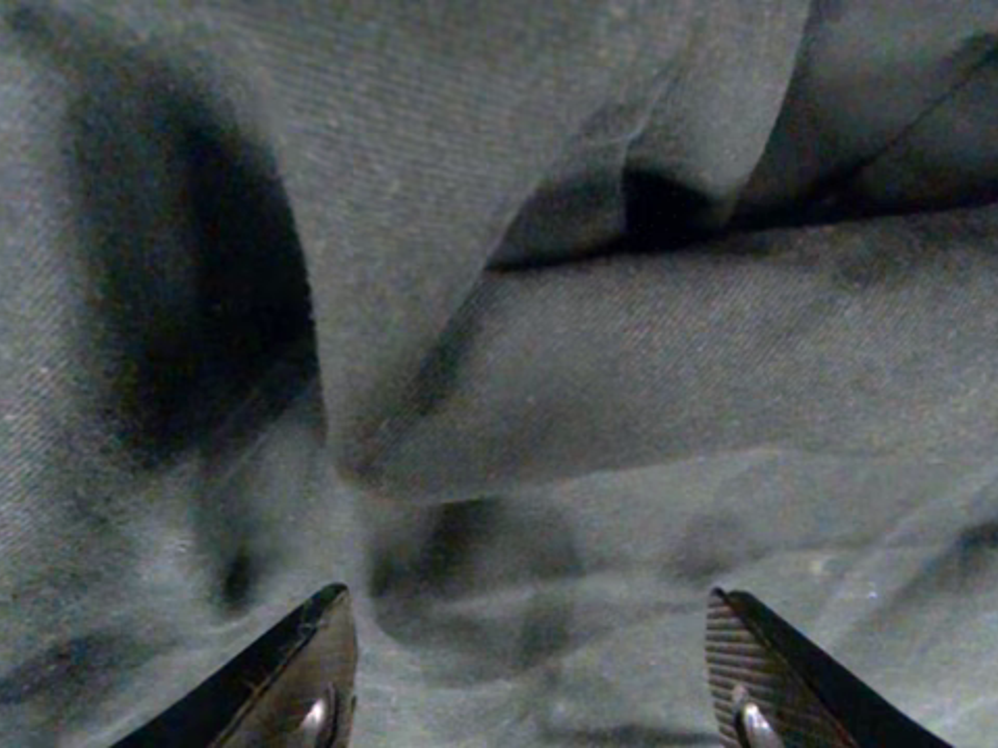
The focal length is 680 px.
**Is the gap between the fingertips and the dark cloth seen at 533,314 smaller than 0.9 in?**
no

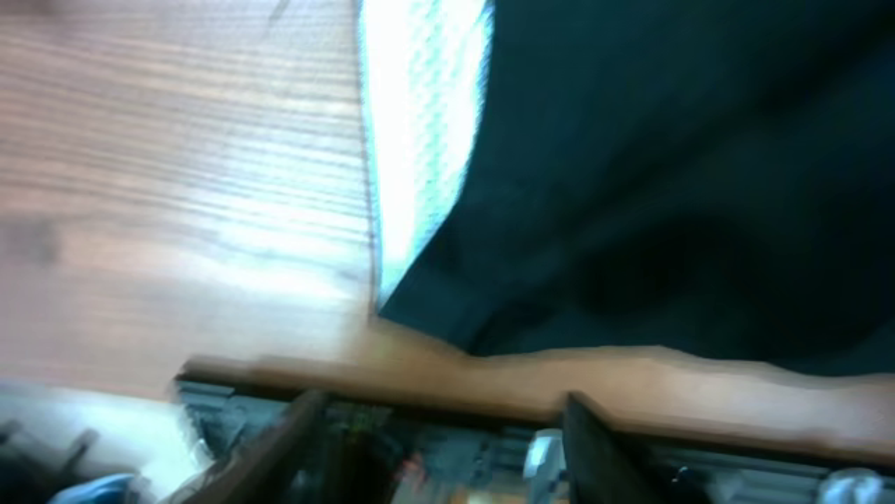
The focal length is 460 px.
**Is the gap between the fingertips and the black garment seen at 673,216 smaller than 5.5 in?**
no

